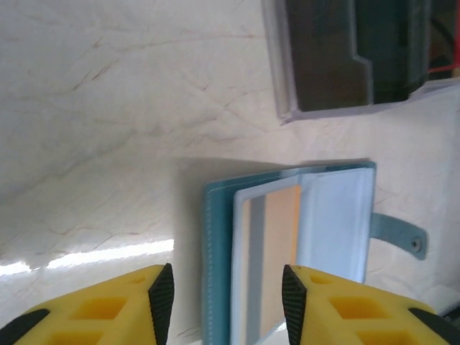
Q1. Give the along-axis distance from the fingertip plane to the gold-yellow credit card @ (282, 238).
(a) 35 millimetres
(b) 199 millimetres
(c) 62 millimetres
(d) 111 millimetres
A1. c

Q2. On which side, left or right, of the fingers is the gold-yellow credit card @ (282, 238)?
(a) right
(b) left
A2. a

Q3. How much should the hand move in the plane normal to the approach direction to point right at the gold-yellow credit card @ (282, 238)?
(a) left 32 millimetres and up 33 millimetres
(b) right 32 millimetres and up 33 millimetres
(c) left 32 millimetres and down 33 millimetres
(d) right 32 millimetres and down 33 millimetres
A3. d

